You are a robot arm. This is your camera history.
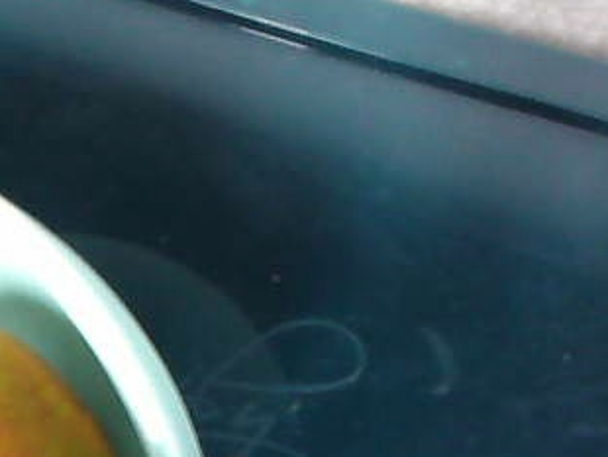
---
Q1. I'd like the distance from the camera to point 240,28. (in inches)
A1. 6

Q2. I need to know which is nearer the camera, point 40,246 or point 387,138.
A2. point 40,246

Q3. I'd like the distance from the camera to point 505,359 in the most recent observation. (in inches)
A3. 6

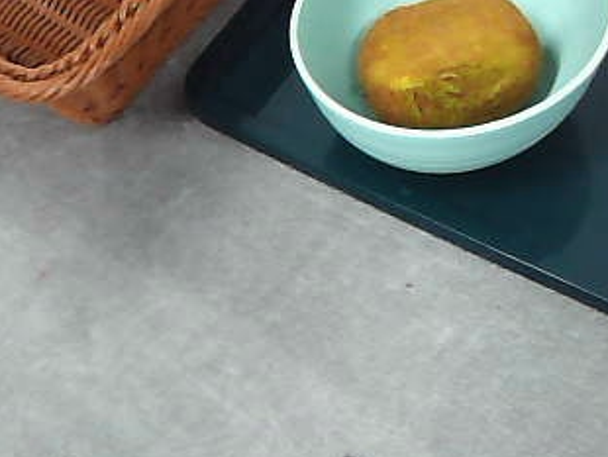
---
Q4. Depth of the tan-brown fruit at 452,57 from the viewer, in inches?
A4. 14

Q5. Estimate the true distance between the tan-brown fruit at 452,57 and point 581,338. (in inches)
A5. 5

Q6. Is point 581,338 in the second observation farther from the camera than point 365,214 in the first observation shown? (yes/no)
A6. Yes

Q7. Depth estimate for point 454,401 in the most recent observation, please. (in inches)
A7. 13

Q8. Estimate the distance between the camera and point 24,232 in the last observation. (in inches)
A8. 16

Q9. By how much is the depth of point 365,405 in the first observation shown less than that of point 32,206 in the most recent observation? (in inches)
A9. 10

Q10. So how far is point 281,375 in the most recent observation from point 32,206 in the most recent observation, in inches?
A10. 6

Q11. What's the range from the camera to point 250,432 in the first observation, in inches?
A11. 6

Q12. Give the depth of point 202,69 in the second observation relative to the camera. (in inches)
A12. 17

